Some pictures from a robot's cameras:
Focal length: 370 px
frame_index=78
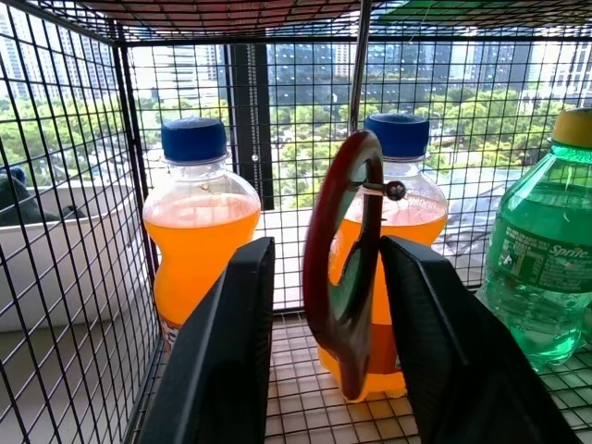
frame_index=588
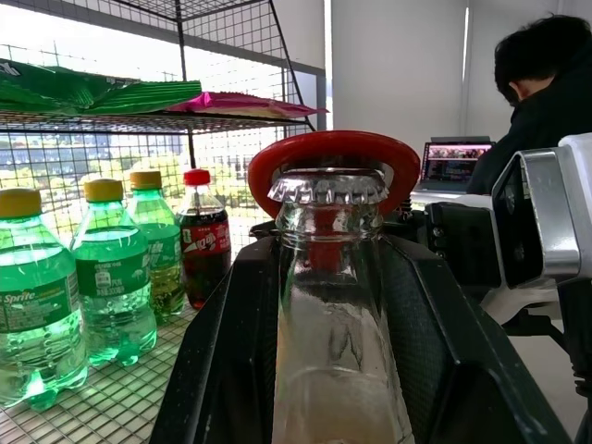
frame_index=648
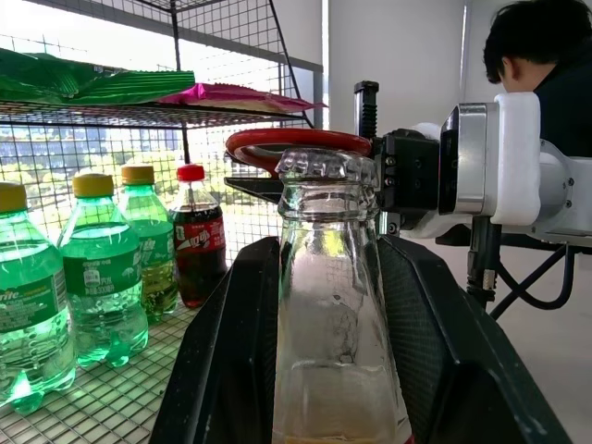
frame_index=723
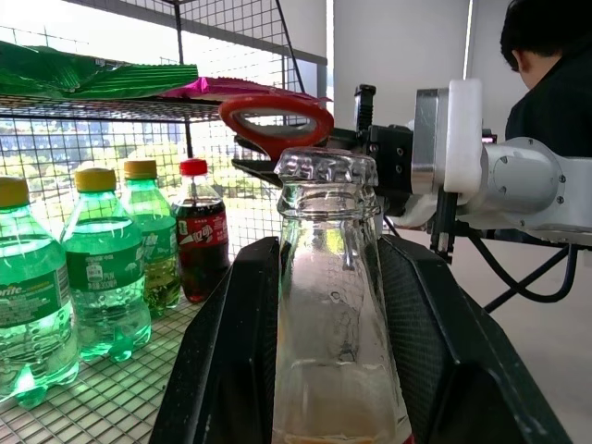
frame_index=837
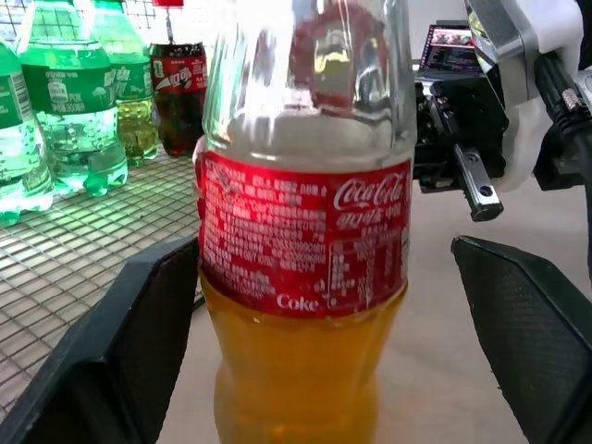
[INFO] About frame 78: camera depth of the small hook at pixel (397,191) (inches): 3.3
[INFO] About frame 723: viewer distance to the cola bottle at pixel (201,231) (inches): 15.1
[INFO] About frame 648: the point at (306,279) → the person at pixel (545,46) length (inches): 43.4
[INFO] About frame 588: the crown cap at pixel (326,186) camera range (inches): 3.2
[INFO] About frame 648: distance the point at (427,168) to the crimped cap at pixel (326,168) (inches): 3.8
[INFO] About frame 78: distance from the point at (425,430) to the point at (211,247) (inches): 5.5
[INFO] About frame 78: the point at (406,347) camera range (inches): 3.1
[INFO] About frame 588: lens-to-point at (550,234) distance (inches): 4.1
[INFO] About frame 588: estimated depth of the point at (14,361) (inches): 9.7
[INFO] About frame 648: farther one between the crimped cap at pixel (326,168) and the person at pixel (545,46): person
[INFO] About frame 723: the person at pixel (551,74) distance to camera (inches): 35.1
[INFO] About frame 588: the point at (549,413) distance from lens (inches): 2.1
